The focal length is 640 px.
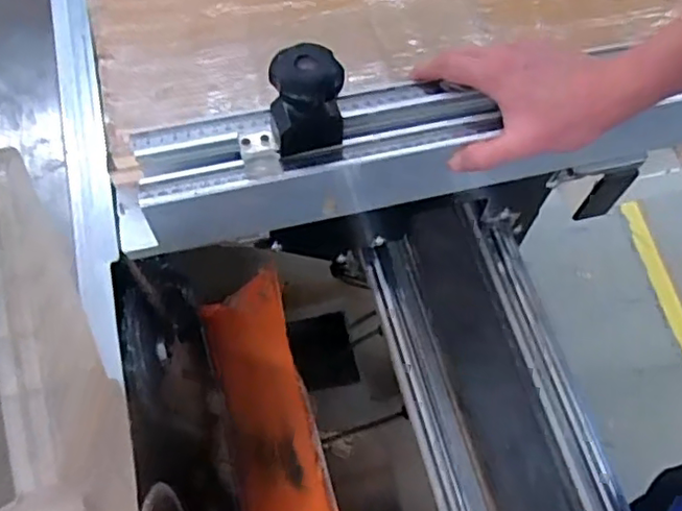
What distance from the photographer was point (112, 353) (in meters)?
0.467

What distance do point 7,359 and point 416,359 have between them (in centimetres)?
39.0

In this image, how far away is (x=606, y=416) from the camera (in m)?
1.289

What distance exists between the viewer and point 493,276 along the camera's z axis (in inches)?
24.09

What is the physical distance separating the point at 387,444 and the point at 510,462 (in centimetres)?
75.7

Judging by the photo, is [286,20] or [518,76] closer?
[518,76]

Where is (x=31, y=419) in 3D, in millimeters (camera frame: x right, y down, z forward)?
(-122, 65, 252)

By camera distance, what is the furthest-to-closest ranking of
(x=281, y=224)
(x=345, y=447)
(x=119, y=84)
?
(x=345, y=447), (x=119, y=84), (x=281, y=224)

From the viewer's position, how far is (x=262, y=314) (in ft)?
2.076

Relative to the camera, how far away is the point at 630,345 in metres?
1.305

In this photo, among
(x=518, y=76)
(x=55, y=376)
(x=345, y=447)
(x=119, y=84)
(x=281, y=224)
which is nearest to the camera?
(x=55, y=376)

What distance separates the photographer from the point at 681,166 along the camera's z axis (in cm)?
60.5

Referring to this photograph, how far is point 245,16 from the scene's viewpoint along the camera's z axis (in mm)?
608

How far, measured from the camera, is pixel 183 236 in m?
0.485

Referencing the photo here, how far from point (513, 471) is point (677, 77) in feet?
1.034

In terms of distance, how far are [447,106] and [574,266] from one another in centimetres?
91.1

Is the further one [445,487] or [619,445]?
[619,445]

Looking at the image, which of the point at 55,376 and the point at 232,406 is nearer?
the point at 55,376

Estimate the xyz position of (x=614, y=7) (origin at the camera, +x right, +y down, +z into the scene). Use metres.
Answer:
(0.273, -0.248, 0.636)

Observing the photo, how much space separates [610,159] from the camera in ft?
1.782

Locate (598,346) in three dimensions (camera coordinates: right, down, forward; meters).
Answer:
(0.526, 0.187, 1.298)

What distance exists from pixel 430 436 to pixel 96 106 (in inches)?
16.16

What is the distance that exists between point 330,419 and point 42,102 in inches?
35.00
